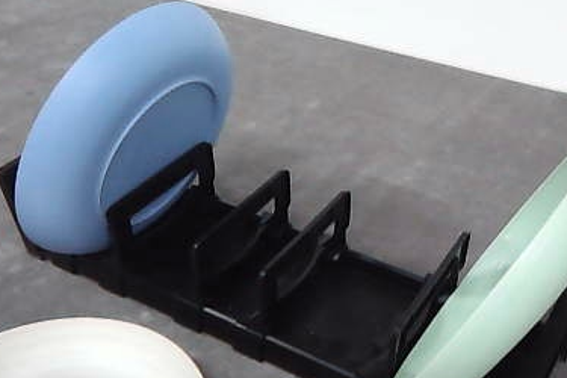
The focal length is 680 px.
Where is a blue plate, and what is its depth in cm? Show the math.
Location: (147, 91)
Edges: (20, 224), (218, 29)
Span in the image = √((218 − 20)² + (224 − 29)²) = 278 px
Actual span ≈ 17.9 cm
Distance = focal length × actual span ÷ span in the image = 680 × 17.9 ÷ 278 = 43.8 cm
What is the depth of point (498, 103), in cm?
71.9
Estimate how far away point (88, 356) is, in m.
0.45
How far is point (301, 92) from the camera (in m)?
0.73
